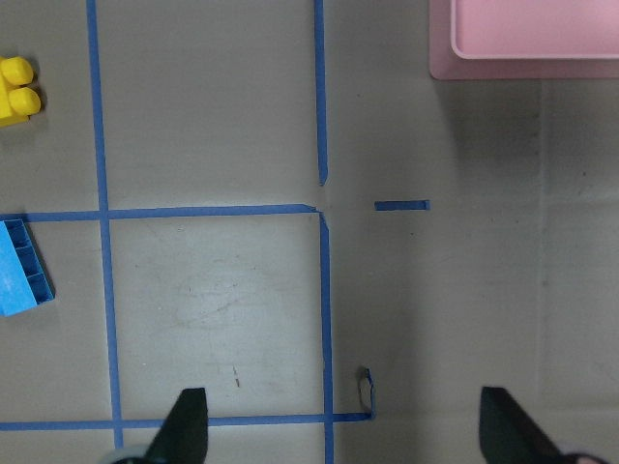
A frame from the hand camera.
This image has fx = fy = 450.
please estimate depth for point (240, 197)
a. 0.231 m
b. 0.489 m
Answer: b
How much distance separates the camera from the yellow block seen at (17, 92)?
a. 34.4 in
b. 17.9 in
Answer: b
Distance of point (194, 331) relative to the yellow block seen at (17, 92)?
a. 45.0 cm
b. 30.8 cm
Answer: b
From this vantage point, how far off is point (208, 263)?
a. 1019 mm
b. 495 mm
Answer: b
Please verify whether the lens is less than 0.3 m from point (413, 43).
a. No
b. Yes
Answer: a
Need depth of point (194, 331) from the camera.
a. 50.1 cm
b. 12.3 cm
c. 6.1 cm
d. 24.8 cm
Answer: a
